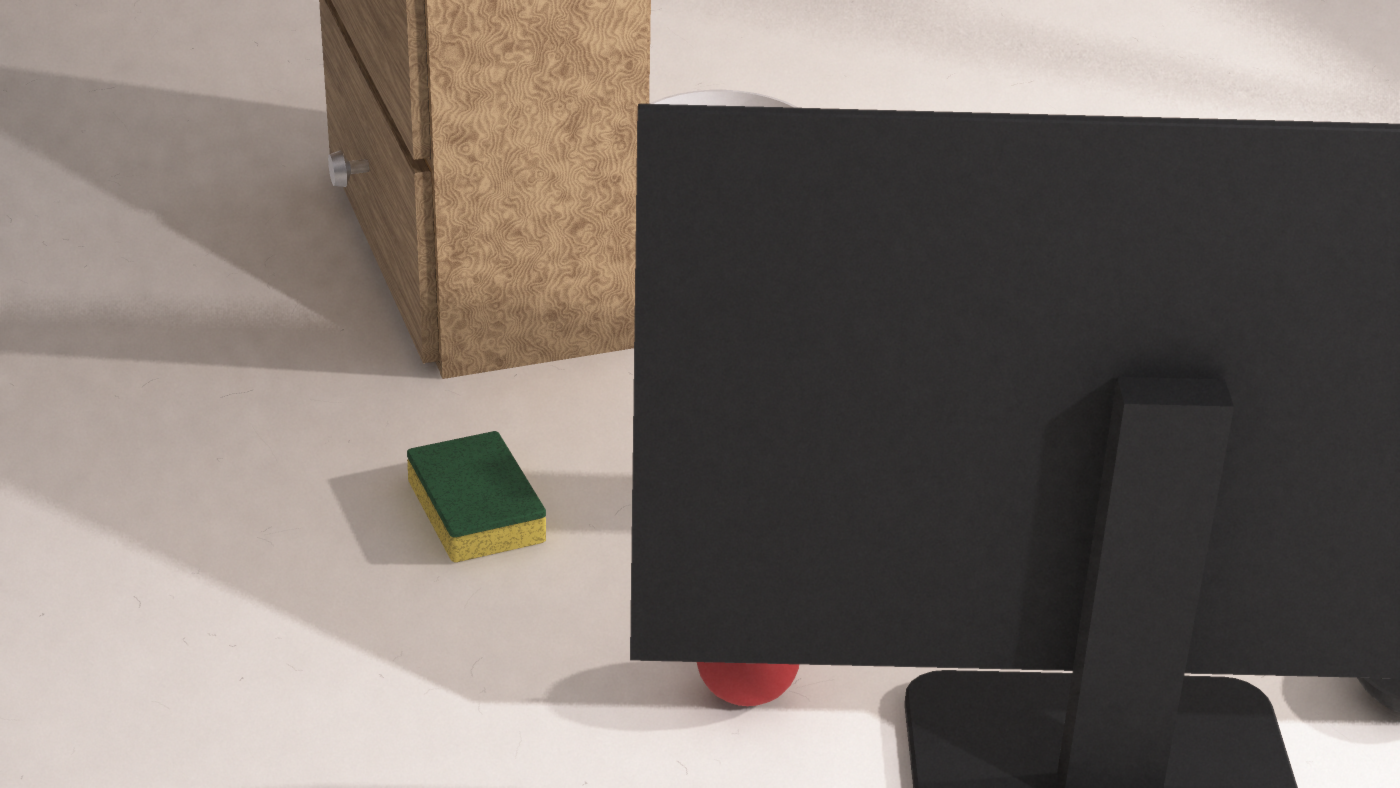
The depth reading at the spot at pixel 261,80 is 206 centimeters.
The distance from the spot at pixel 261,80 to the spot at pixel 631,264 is 56 centimeters.
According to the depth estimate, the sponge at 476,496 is 150 centimeters from the camera.
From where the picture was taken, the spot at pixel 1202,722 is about 136 centimeters away.
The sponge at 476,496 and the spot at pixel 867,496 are 37 centimeters apart.
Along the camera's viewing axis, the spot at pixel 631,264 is 166 centimeters out.
